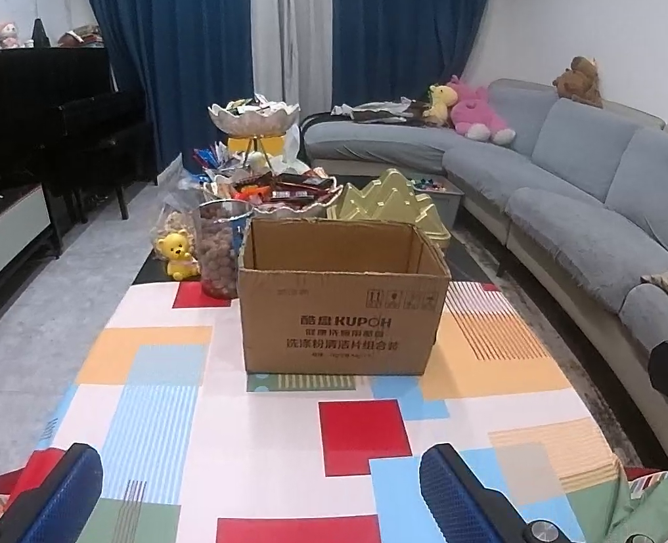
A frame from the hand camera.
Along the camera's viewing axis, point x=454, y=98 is 2.6 m out.
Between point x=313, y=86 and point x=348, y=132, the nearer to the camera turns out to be point x=348, y=132.
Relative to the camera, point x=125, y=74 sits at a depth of 2.4 m.
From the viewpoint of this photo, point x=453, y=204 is 2.0 m away.
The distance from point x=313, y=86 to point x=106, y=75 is 1.5 m.
